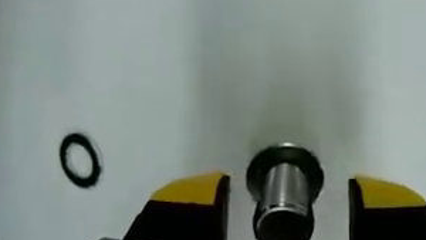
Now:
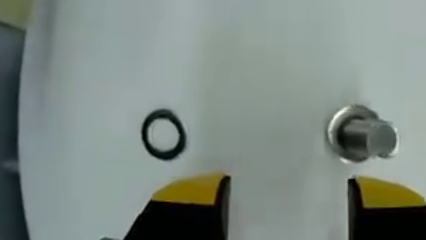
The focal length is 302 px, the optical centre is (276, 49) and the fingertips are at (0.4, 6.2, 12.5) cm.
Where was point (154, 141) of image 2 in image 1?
[73, 167]
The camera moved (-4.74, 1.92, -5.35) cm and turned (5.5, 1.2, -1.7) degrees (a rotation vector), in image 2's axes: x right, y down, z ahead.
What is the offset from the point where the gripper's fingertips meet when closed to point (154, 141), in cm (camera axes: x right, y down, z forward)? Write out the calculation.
In image 1: (73, 167)
Lens distortion: too large to triangulate
Estimated depth ~ 19.2 cm
Right of the camera ~ -8.5 cm
Down from the camera ~ 6.4 cm
Offset = (right, down, depth) - fingertips = (-8.5, 6.4, 19.2) - (0.4, 6.2, 12.5) = (-8.9, 0.2, 6.7) cm
If I closed now, would that point be between the fingertips? no
